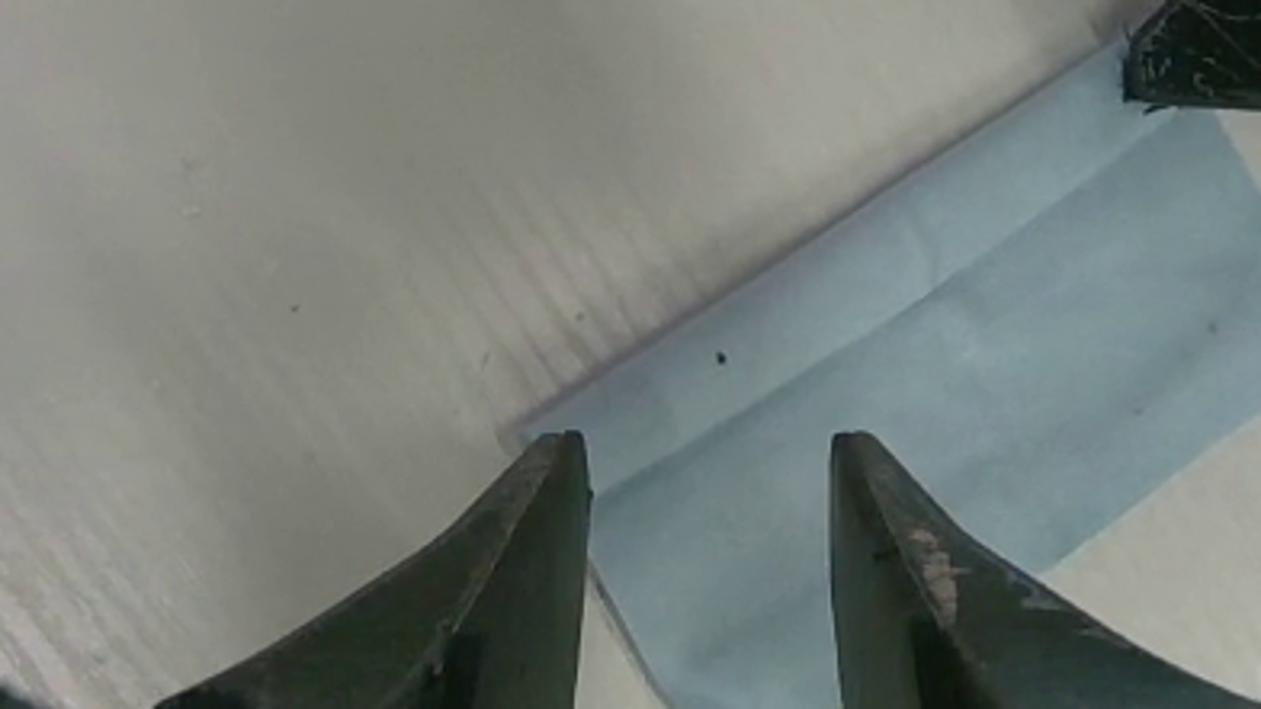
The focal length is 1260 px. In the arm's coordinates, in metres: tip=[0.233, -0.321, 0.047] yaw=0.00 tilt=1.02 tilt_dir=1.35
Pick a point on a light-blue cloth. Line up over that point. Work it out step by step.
Light-blue cloth: at (1076, 299)
Spot straight below the gripper: (620, 455)
Gap right in the picture ≈ 0.080 m
Gap up in the picture ≈ 0.025 m
Picture right, in the arm's axes = (cos(yaw), sin(yaw)) = (cos(0.00), sin(0.00)) = (1.000, 0.000)
Picture up, in the arm's axes = (-sin(yaw), cos(yaw)) = (0.000, 1.000)
Move = gap right · picture right + gap up · picture up = 0.080 · (1.000, 0.000) + 0.025 · (0.000, 1.000) = (0.080, 0.025) m
Target = tip + move = (0.233, -0.321) + (0.080, 0.025) = (0.313, -0.296) m
Distance to move = √(0.080² + 0.025²) = 0.084 m
Lined up before the move (within 0.02 m)? 0.084 ≥ 0.02, so no
